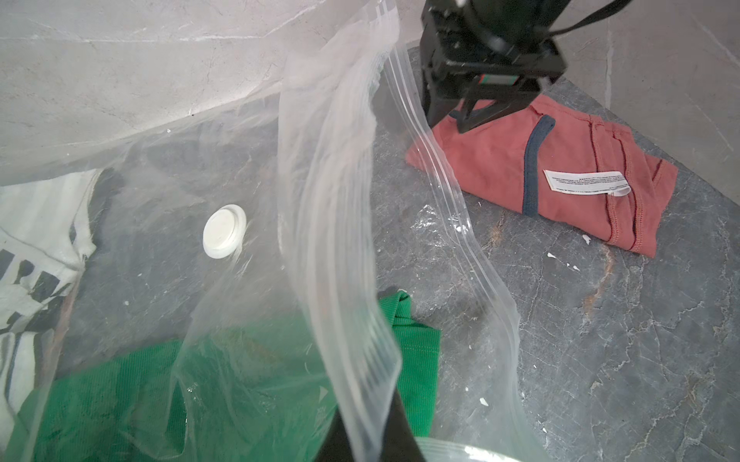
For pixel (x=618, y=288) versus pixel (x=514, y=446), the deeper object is pixel (x=618, y=288).
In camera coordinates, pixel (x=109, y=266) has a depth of 27.1 centimeters.
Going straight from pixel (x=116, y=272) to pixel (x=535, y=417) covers 41.1 centimeters.
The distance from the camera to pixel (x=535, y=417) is 20.5 centimeters.
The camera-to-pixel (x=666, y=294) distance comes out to 24.8 centimeters.
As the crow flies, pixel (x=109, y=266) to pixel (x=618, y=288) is 51.7 centimeters.
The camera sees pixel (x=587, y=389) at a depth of 21.3 centimeters.
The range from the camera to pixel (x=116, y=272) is 26.7 centimeters.
